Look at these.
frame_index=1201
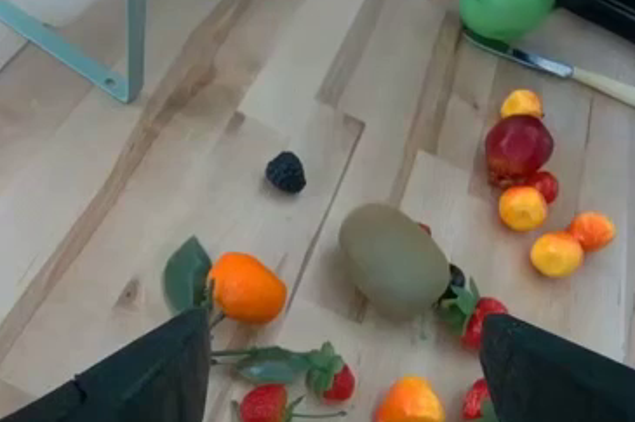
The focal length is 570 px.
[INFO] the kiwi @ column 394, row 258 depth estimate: 32 cm
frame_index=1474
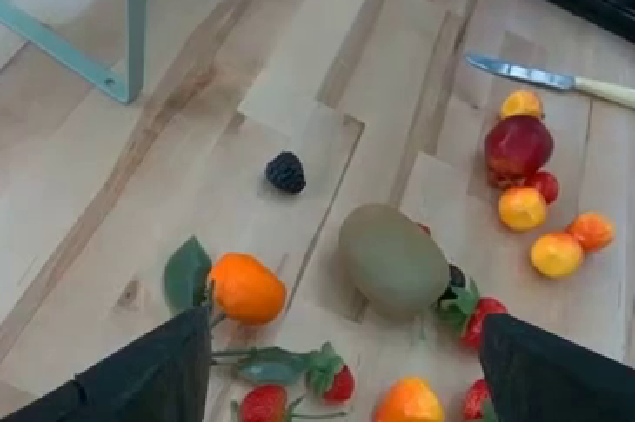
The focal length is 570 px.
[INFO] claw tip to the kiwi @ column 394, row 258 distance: 21 cm
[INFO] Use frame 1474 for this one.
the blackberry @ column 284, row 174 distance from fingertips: 25 cm
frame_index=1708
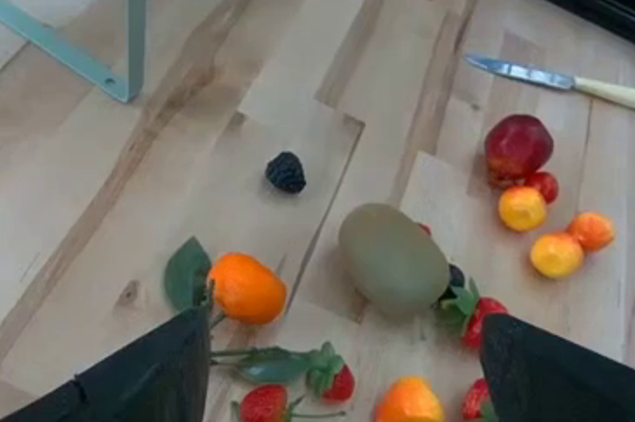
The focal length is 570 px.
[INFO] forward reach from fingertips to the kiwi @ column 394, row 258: 20 cm
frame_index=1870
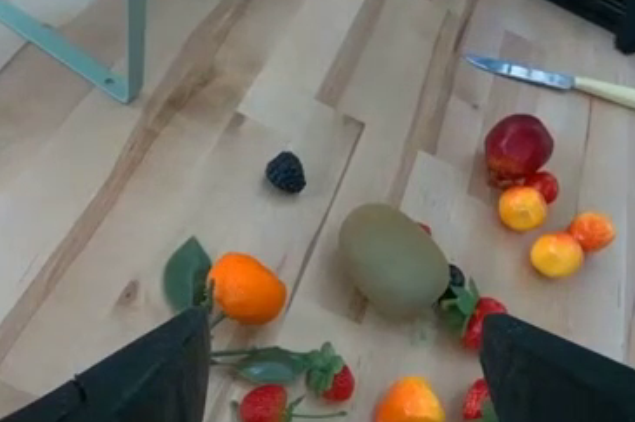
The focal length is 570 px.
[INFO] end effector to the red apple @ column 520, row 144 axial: 30 cm
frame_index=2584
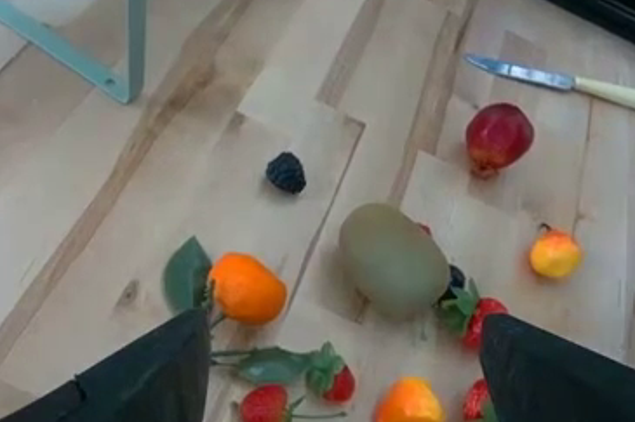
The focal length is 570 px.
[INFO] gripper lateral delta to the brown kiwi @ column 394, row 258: right by 4 cm
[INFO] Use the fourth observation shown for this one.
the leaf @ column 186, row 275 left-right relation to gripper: left
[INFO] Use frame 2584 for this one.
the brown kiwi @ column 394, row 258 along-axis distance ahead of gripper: 19 cm
